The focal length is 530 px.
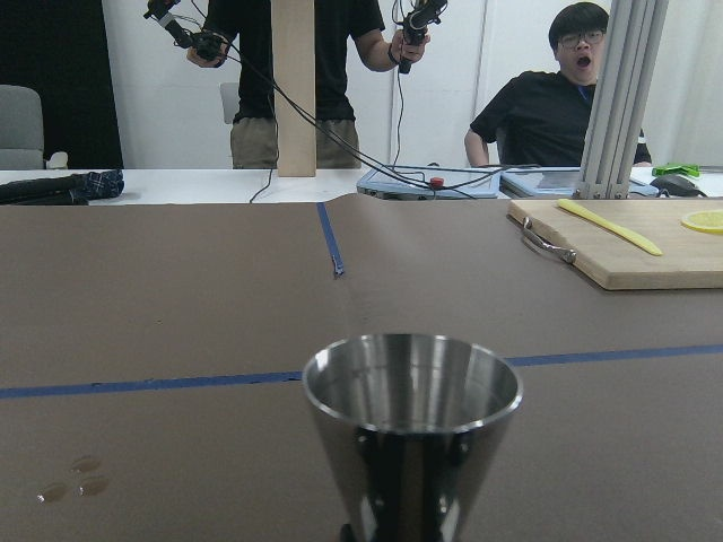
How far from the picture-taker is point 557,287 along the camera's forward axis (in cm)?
47.0

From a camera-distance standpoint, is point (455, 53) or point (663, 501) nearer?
point (663, 501)

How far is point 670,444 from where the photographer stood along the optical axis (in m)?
0.284

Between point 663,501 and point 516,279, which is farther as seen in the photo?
point 516,279

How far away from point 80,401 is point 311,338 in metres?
0.150

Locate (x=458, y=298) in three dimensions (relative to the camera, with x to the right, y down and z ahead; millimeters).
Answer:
(81, 21, 444)

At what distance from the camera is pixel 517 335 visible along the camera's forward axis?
39.0 cm

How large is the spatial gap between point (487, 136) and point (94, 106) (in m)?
1.597

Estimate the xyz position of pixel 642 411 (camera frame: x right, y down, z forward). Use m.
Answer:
(0.166, 0.081, 0.310)

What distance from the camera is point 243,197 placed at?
110.8 cm

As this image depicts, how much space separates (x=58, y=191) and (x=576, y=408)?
0.954 metres

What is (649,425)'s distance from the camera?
0.299 metres

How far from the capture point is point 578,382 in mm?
337

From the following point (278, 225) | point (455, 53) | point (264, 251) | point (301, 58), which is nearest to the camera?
point (264, 251)

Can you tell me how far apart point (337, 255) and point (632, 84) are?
1.490ft

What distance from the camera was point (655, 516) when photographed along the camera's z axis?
0.239 metres

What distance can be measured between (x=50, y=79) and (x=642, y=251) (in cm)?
231.5

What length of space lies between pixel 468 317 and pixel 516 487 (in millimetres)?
175

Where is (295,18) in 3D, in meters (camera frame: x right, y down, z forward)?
(-0.147, -0.562, 1.155)

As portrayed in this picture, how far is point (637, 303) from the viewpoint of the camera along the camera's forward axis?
1.462ft

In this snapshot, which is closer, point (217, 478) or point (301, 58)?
point (217, 478)

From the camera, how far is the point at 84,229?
0.585 metres

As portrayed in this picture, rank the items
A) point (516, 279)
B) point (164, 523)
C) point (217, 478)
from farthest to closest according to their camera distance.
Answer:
point (516, 279)
point (217, 478)
point (164, 523)
